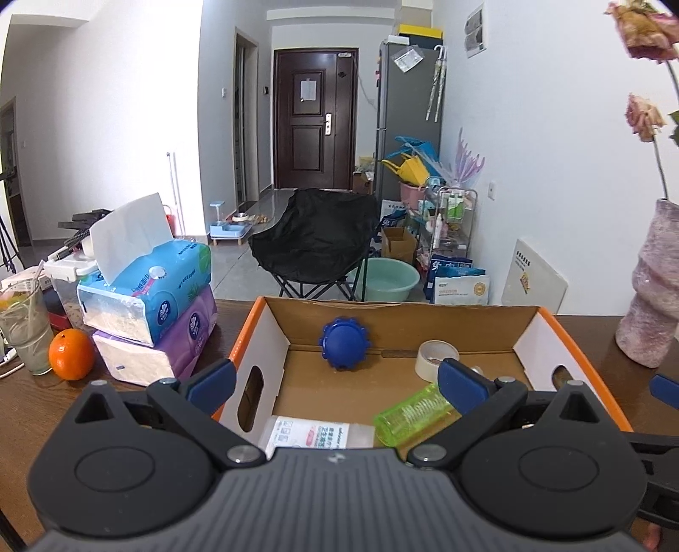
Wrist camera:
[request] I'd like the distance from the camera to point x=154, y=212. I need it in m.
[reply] I'd estimate 0.305 m.
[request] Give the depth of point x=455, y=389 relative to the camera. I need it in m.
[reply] Somewhere near 0.113 m.
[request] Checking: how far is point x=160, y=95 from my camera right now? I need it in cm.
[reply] I'd estimate 194.1 cm.
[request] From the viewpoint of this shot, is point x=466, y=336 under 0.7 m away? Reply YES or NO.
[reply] YES
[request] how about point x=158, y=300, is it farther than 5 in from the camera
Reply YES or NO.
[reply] YES
